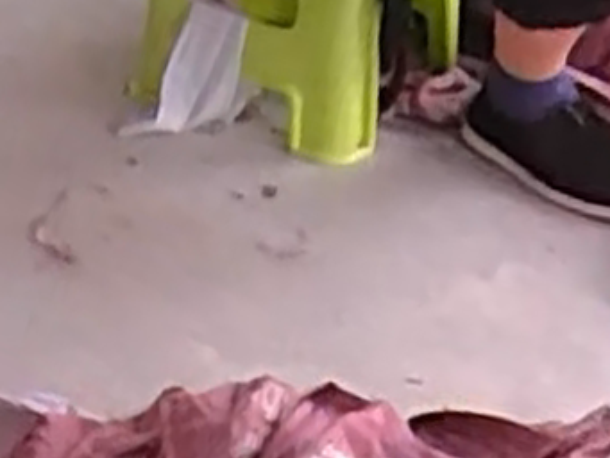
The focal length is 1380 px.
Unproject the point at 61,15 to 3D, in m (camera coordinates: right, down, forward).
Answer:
(-0.328, -0.290, 1.852)

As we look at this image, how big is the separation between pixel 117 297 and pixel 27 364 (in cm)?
13.1

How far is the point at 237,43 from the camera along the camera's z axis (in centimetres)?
156.0

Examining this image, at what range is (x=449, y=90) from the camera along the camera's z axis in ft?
5.21

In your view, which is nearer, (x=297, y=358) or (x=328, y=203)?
(x=297, y=358)

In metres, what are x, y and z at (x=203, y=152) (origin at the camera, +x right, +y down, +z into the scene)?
(-0.110, -0.082, 1.494)

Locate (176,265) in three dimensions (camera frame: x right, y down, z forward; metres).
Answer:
(-0.122, 0.035, 1.309)

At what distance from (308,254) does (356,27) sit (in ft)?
0.98

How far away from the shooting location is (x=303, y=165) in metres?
1.50

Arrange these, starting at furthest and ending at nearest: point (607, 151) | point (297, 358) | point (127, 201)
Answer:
point (607, 151)
point (127, 201)
point (297, 358)

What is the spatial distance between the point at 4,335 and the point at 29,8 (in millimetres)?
778

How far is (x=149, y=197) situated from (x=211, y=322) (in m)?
0.21

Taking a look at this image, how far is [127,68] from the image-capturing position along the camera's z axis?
1.65 meters

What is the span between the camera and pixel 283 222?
1377 mm

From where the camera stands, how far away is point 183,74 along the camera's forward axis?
5.041ft

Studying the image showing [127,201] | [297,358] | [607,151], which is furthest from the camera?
[607,151]

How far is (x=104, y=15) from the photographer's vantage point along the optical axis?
1.81 metres

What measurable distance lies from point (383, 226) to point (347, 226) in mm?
37

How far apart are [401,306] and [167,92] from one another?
41.4 centimetres

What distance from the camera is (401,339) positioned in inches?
48.57

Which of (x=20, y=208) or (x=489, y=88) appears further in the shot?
(x=489, y=88)

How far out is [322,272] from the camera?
4.295 ft

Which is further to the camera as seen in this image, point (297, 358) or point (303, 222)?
point (303, 222)
